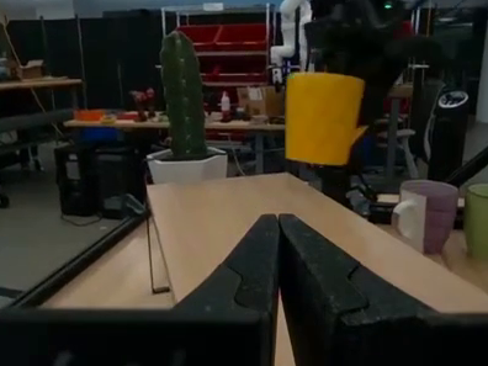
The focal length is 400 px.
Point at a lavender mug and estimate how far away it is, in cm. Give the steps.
Position in the image: (424, 211)
Edge pixels: (393, 210), (454, 222)
Apparent size = sqrt((454 - 393)^2 + (222 - 210)^2) = 62 px
Real size ≈ 9.2 cm
Depth = focal length * real size / apparent size = 400 * 9.2 / 62 = 59.4 cm
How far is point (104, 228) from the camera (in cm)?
279.3
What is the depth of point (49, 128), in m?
3.925
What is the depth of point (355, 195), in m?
0.787
